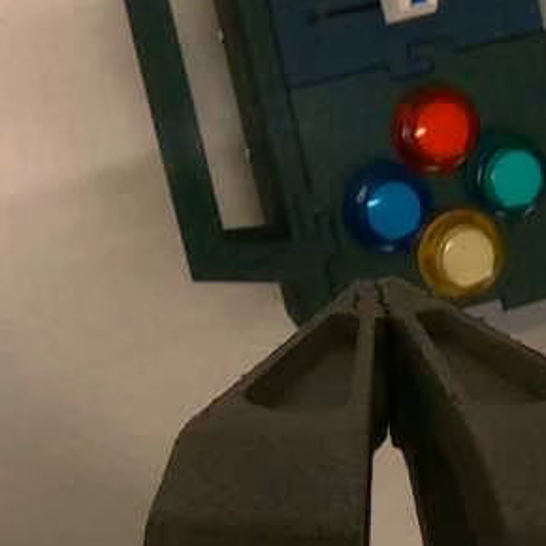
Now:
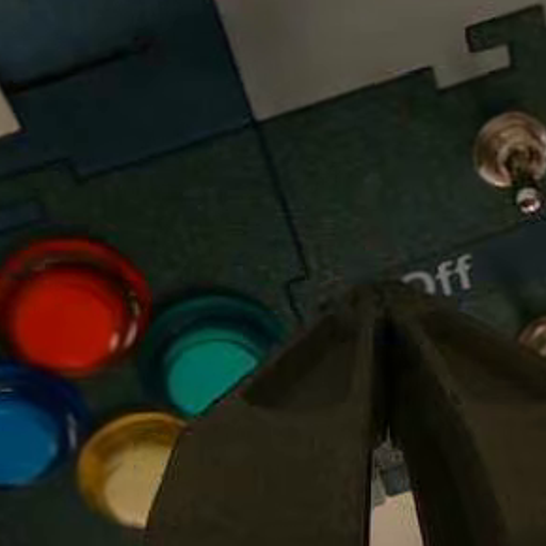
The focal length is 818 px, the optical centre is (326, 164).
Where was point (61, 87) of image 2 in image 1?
out of view
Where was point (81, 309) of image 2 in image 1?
[453, 119]
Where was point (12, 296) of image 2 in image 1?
[409, 116]
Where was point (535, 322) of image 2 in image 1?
out of view
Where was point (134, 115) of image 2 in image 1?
[486, 17]
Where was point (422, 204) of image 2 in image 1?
out of view
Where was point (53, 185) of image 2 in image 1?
[440, 51]
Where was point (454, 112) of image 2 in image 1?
out of view
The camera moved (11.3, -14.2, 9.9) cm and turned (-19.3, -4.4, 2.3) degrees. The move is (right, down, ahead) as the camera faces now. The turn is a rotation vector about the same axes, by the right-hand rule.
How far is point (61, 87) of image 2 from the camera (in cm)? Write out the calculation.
In image 1: out of view, so can't triangulate
Depth by eye ≈ 15.5 cm
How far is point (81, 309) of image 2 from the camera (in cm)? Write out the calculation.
In image 1: (453, 119)
Lens distortion: small
Corrected for the turn = (453, 119) rotated by (19.3, 4.4, -2.3) degrees = (524, -184)
Disparity in y = -184 − 309 = -493 px
Pixels from centre = -184 − 164 = -348 px
Depth = (focal length × move down − pixels from centre × move ahead) ÷ disparity = (818 × (-14.2) − (-348) × 9.9) ÷ (-493) = (-11615.6 − (-3445.2)) ÷ (-493) = -8170.4 ÷ (-493) = 16.6 cm
